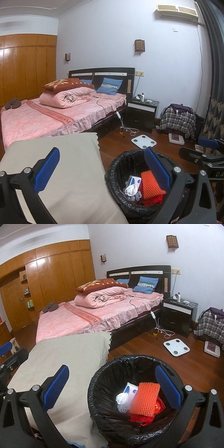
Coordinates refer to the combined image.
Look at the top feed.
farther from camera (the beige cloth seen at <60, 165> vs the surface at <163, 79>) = surface at <163, 79>
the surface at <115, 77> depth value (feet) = 6.7
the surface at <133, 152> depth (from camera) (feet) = 1.5
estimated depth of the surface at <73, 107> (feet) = 4.3
